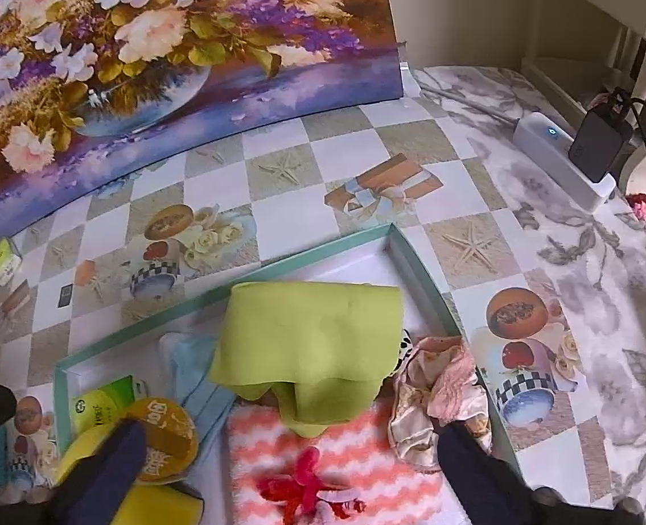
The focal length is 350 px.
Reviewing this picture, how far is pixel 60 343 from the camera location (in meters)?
0.257

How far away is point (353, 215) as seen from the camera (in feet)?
0.931

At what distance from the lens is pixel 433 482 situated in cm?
16.2

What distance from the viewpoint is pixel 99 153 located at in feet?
1.096

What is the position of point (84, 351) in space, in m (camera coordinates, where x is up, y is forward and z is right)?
(-0.063, 0.219, -0.185)

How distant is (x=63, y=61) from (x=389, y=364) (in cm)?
41.8

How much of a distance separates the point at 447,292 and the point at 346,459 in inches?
5.34

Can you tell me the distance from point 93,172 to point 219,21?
227mm

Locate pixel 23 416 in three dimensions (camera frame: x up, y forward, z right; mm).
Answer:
(-138, 222, -291)

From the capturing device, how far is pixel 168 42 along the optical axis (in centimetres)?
27.8

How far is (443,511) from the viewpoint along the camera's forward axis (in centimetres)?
16.4

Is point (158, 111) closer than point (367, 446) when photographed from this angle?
No

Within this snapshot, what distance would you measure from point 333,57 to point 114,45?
0.745 feet

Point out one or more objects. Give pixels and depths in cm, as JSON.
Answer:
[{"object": "teal-rimmed tray", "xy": [419, 276], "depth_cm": 22.8}, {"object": "green cloth", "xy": [317, 339], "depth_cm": 16.2}, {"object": "power strip", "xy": [562, 157], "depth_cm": 27.1}, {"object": "pink-and-white striped towel", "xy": [340, 521], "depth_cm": 15.5}]

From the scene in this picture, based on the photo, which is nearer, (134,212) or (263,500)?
(263,500)

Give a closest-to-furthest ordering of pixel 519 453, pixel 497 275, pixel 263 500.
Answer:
pixel 263 500 < pixel 519 453 < pixel 497 275

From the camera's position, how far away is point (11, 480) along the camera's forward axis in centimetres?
18.6

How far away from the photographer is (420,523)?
16.2 centimetres
